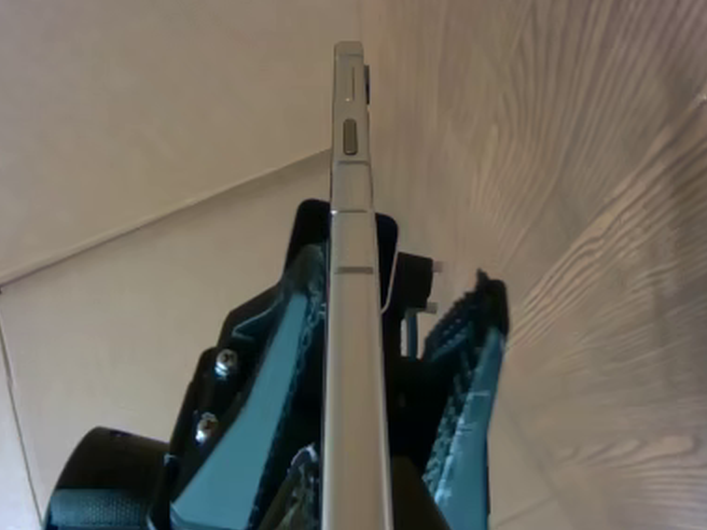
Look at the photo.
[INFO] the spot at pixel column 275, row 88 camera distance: 30.2 inches.
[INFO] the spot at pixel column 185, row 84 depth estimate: 27.5 inches.
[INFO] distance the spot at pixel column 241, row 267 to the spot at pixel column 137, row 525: 31.9 inches.
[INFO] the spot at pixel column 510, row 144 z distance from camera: 19.1 inches.
